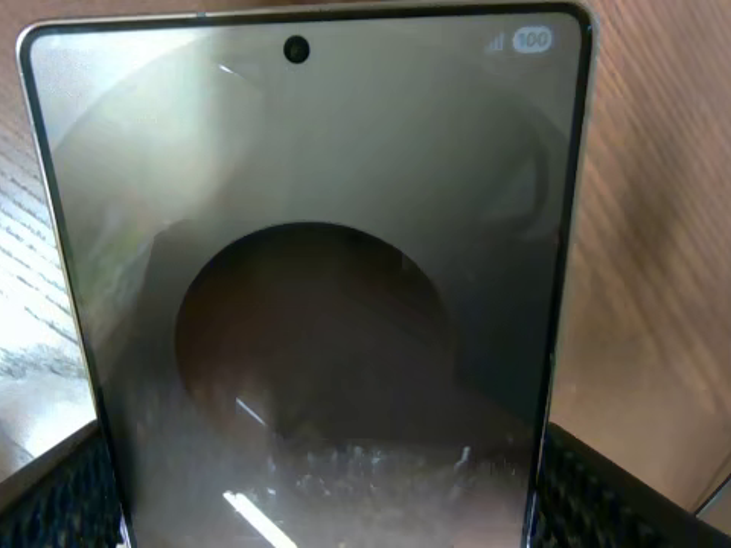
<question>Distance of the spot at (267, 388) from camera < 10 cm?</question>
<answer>Yes</answer>
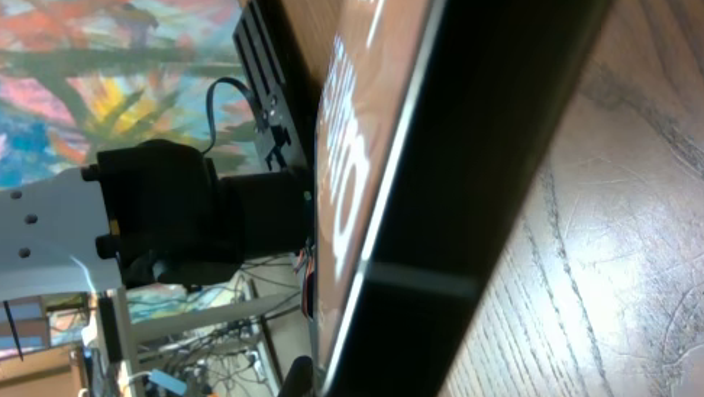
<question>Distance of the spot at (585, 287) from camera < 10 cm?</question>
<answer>No</answer>
